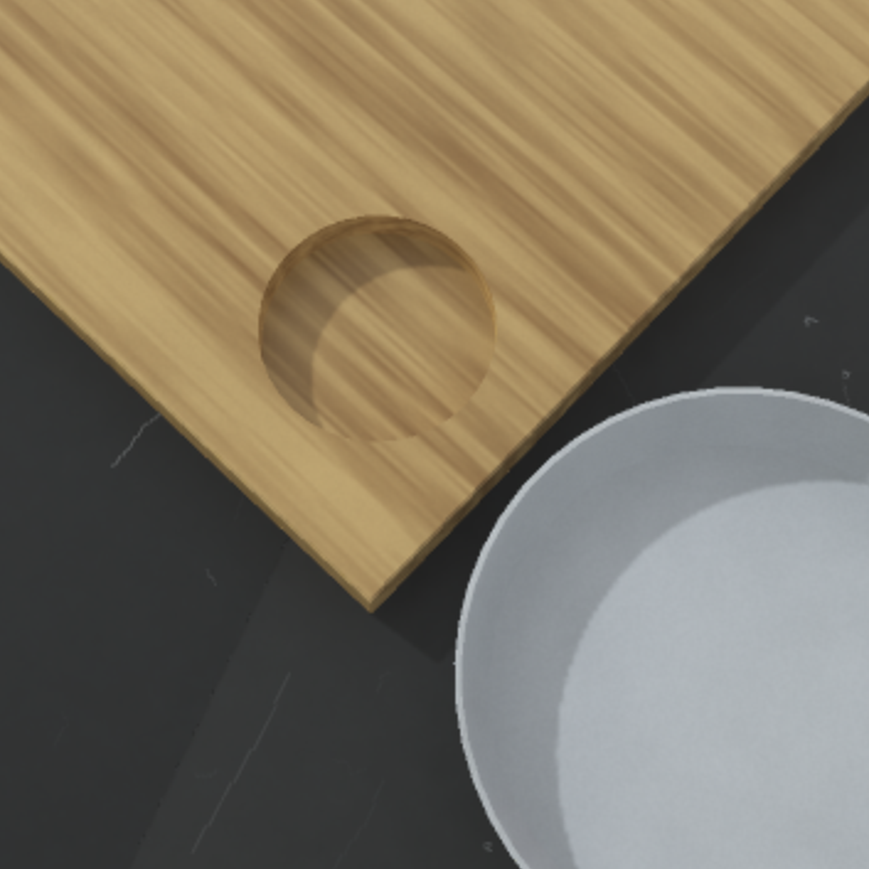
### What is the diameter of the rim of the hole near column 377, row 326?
4.2 centimeters

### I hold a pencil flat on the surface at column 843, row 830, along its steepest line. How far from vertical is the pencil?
90°

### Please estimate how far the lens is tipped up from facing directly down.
16°

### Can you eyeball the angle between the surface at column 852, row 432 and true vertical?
14°

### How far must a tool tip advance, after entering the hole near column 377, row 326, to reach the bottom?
0.9 centimeters

